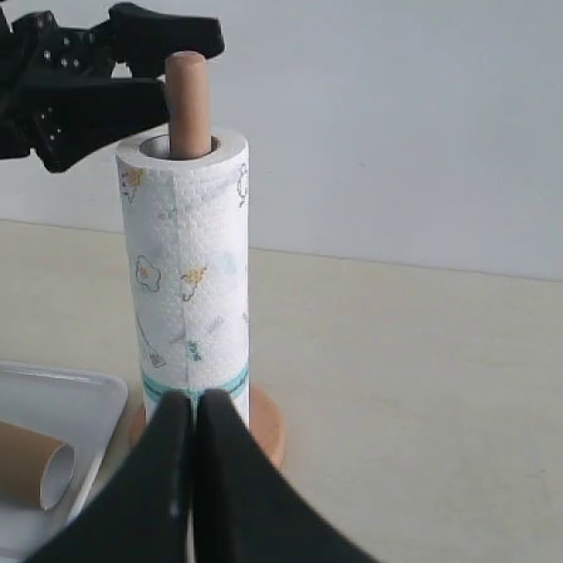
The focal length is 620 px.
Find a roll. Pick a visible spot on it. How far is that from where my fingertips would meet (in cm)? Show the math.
Where the fingertips would meet: at (196, 433), depth ≈ 12.0 cm
Roll: at (185, 207), depth ≈ 36.1 cm
Forward = object depth - fingertip depth = 36.1 - 12.0 = 24.1 cm
Right of the fingertips ≈ -0.7 cm
Down from the fingertips ≈ -6.7 cm
Total distance = √(forward² + right² + down²) = √(24.1² + (-0.7)² + (-6.7)²) = 25.0 cm
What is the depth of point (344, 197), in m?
0.716
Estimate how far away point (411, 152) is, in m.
0.663
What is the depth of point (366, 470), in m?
0.492
